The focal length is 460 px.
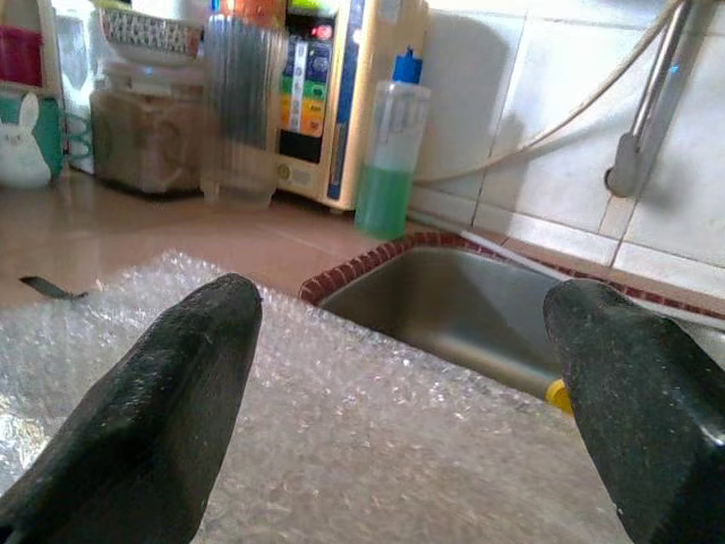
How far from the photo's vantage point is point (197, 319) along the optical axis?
76mm

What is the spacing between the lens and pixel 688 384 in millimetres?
62

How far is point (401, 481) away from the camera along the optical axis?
181 mm

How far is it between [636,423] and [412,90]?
0.462m

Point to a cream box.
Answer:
(327, 96)

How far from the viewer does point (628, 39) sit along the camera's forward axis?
20.58 inches

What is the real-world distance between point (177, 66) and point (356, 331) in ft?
1.298

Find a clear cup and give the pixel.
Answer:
[239,115]

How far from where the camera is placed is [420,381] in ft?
0.806

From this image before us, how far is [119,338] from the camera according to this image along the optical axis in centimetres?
24.3

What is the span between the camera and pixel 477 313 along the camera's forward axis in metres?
0.591

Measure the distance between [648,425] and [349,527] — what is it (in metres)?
0.126

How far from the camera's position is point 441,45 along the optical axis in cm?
62.6

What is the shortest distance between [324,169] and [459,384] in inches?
14.34

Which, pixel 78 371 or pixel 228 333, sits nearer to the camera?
pixel 228 333

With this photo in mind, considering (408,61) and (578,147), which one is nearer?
(408,61)

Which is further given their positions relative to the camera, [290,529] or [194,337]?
[290,529]

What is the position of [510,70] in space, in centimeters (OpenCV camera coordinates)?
(19.2, -25.3, 59.2)

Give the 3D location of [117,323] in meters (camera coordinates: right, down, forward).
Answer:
(-0.140, 0.034, 0.257)
